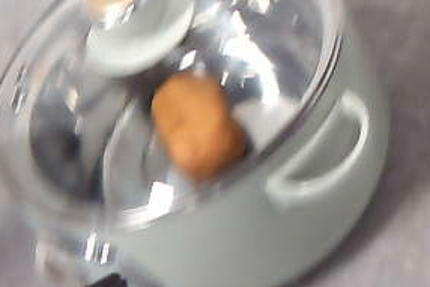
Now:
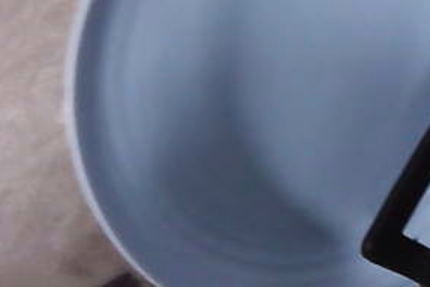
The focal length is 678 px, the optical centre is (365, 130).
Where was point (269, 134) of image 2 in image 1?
out of view
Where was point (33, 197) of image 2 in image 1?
out of view
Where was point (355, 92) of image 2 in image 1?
out of view
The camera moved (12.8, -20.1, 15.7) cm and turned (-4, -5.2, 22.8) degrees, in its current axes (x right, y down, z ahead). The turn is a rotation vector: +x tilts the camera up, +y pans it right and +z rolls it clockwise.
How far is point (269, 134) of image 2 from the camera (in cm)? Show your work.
In image 1: out of view, so can't triangulate
Estimated depth ≈ 27.8 cm
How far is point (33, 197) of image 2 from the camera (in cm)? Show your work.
In image 1: out of view, so can't triangulate
Estimated depth ≈ 53.5 cm
